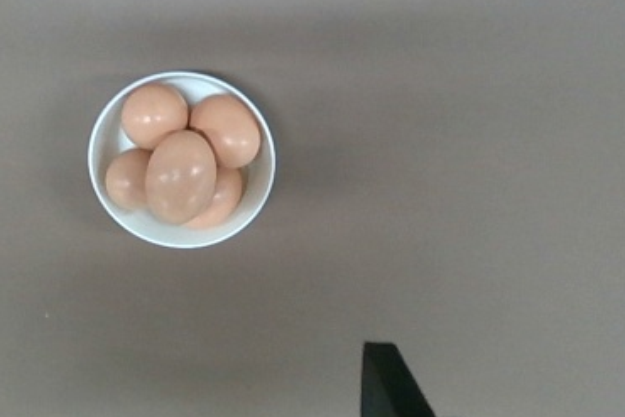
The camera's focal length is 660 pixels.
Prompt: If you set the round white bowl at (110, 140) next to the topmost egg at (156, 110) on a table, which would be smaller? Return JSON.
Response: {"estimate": "topmost egg"}

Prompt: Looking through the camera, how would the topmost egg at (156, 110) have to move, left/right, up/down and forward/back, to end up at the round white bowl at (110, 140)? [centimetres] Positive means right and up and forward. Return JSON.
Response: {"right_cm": -3.3, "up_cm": -2.0, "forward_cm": 2.6}

